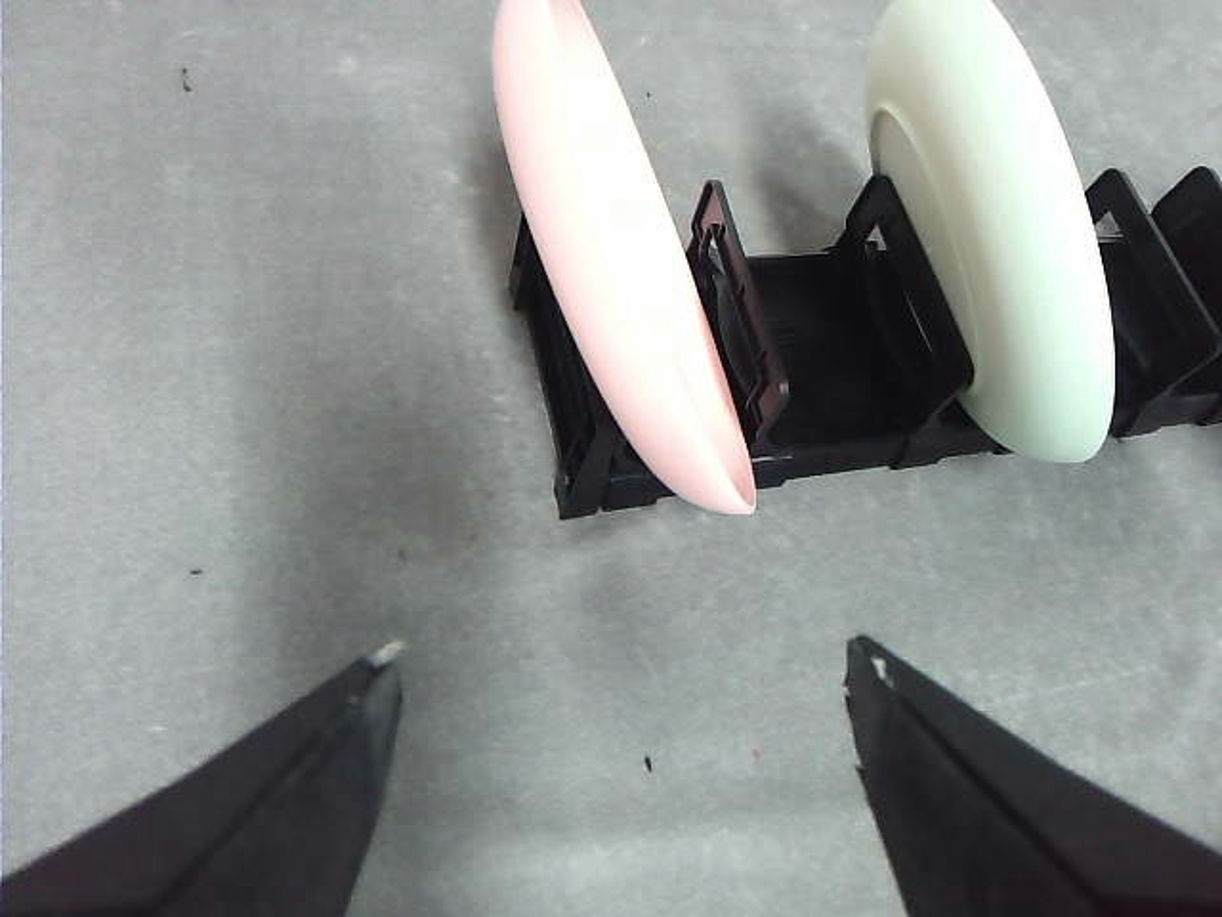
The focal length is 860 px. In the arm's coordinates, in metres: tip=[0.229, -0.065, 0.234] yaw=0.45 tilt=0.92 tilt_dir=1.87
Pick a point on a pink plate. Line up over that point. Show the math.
Pink plate: pixel (604, 234)
Where the gripper would land: (513, 860)
Offset right in the picture: about 0.003 m
Offset up in the picture: about 0.137 m
Picture right, in the arm's axes = (cos(yaw), sin(yaw)) = (cos(0.45), sin(0.45)) = (0.900, 0.435)
Picture up, in the arm's axes = (-sin(yaw), cos(yaw)) = (-0.435, 0.900)
Move = offset right * picture right + offset up * picture up = 0.003 * (0.900, 0.435) + 0.137 * (-0.435, 0.900) = (-0.057, 0.125) m
New position = tip + move = (0.229, -0.065) + (-0.057, 0.125) = (0.172, 0.060) m
Distance to move = sqrt((-0.057)^2 + 0.125^2) = 0.137 m
Lined up to begin with (within 0.02 m)? 0.137 >= 0.02, so no
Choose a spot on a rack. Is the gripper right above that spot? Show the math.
Rack: pixel (846, 362)
Where the gripper would land: (513, 860)
Offset right in the picture: about 0.144 m
Offset up in the picture: about 0.220 m
Picture right, in the arm's axes = (cos(yaw), sin(yaw)) = (cos(0.45), sin(0.45)) = (0.900, 0.435)
Picture up, in the arm's axes = (-sin(yaw), cos(yaw)) = (-0.435, 0.900)
Move = offset right * picture right + offset up * picture up = 0.144 * (0.900, 0.435) + 0.220 * (-0.435, 0.900) = (0.034, 0.261) m
New position = tip + move = (0.229, -0.065) + (0.034, 0.261) = (0.263, 0.196) m
Distance to move = sqrt(0.034^2 + 0.261^2) = 0.263 m
Lined up (within 0.02 m)? 0.263 >= 0.02, so no
